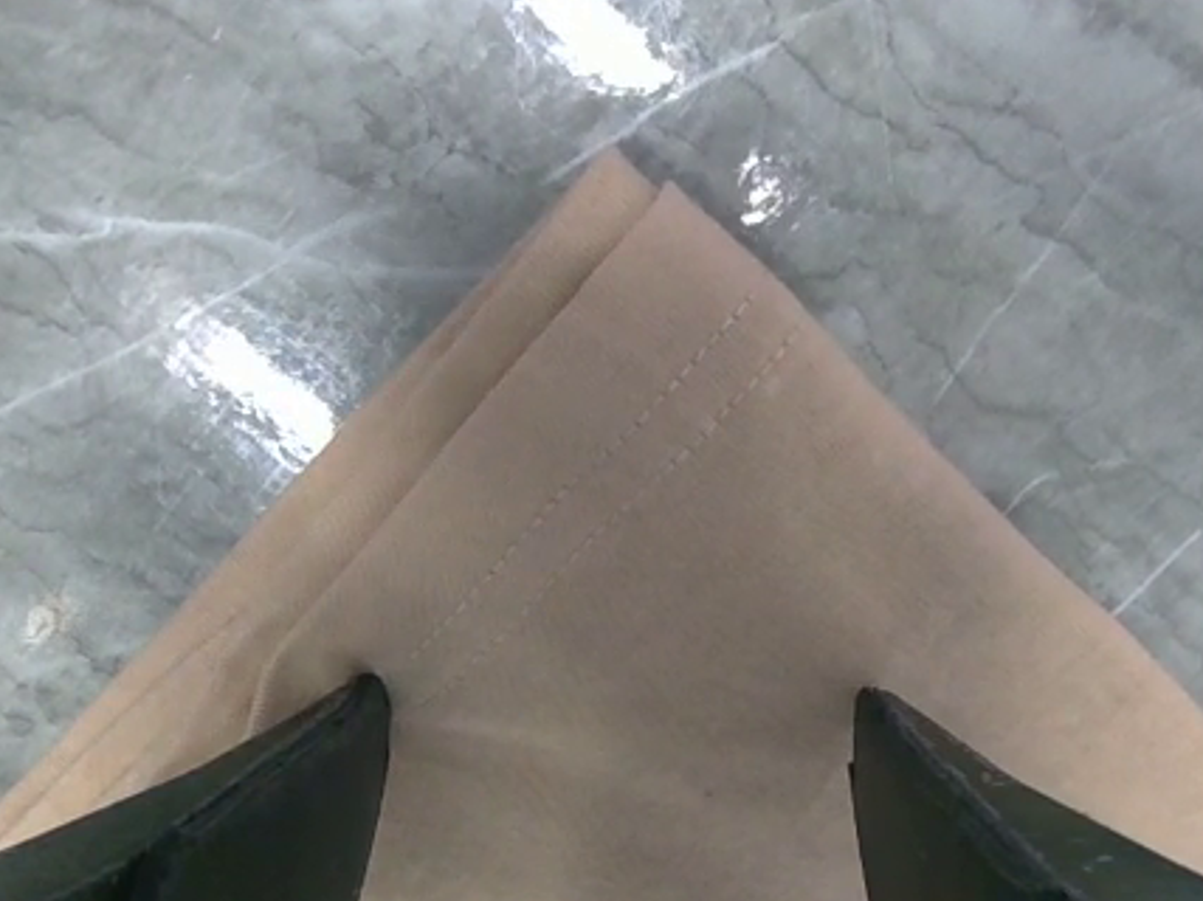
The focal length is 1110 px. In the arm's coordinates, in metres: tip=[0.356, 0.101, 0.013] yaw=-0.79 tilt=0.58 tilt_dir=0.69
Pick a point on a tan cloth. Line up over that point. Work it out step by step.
Tan cloth: at (624, 536)
Where the gripper would land: (611, 696)
Offset right in the image ≈ 0.002 m
Offset up in the image ≈ 0.023 m
Image right, in the arm's axes = (cos(yaw), sin(yaw)) = (cos(-0.79), sin(-0.79)) = (0.704, -0.710)
Image up, in the arm's axes = (-sin(yaw), cos(yaw)) = (0.710, 0.704)
Move = offset right * image right + offset up * image up = 0.002 * (0.704, -0.710) + 0.023 * (0.710, 0.704) = (0.018, 0.015) m
New position = tip + move = (0.356, 0.101) + (0.018, 0.015) = (0.374, 0.116) m
Length of the move = sqrt(0.018^2 + 0.015^2) = 0.023 m
Lined up before the move (within 0.02 m)? 0.023 >= 0.02, so no
